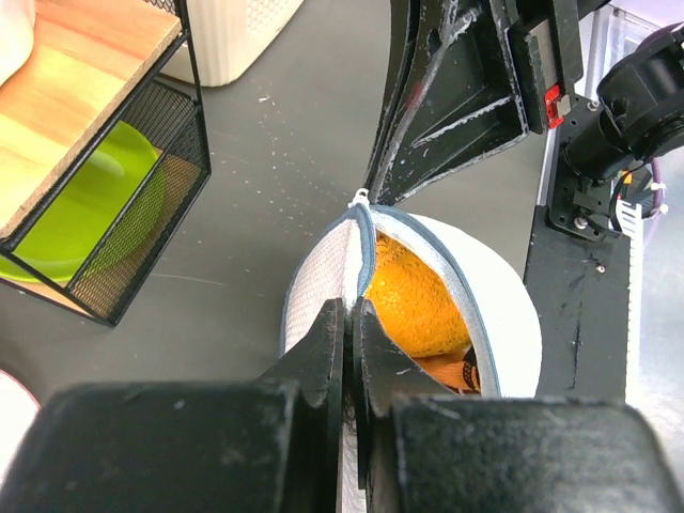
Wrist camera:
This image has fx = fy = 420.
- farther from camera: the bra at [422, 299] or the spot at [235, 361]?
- The spot at [235, 361]
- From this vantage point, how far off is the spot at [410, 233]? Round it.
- 8 in
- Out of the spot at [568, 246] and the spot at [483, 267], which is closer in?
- The spot at [483, 267]
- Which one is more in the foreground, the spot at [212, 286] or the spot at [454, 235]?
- The spot at [454, 235]
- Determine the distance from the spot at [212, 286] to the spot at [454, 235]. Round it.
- 9 in
